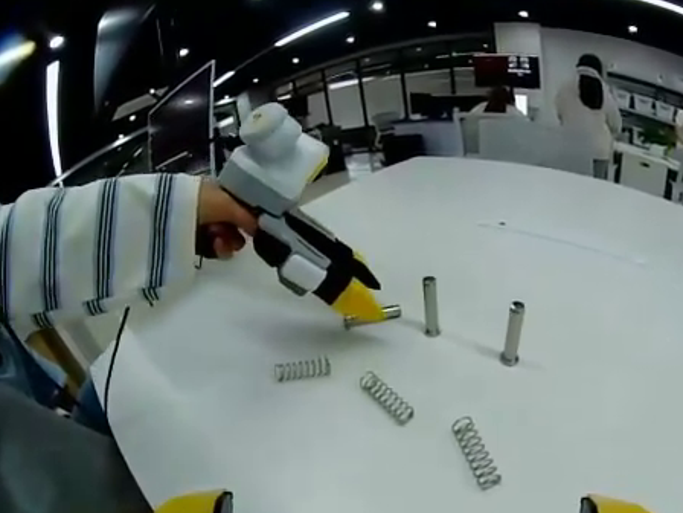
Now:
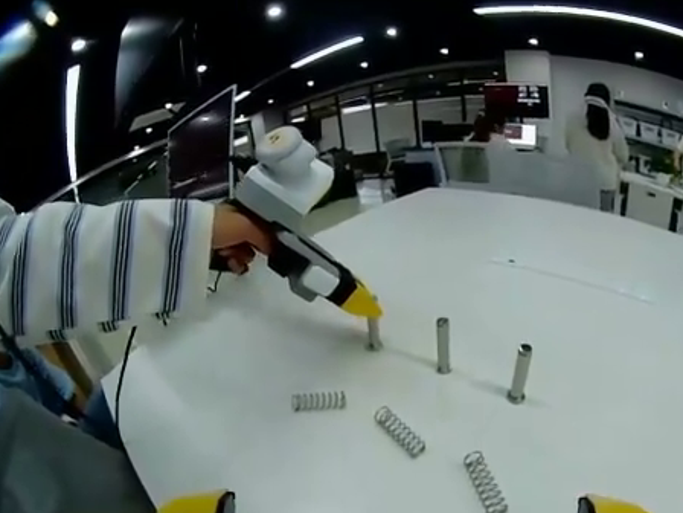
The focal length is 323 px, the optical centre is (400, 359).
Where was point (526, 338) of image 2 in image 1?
[518, 295]
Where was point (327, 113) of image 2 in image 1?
[313, 89]
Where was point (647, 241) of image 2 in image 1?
[642, 209]
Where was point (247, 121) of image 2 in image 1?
[233, 101]
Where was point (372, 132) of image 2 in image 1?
[360, 106]
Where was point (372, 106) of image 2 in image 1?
[359, 80]
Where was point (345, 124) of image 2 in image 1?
[332, 99]
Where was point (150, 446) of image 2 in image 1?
[138, 428]
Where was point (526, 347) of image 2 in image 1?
[518, 304]
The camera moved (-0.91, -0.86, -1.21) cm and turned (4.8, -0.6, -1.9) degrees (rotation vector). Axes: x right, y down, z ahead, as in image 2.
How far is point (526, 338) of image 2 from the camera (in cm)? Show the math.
Match in image 1: (518, 295)
Lens distortion: too large to triangulate
Estimated depth ≈ 35.0 cm
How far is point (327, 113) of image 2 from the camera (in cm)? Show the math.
Match in image 1: (313, 89)
Lens distortion: too large to triangulate
Estimated depth ≈ 452.6 cm
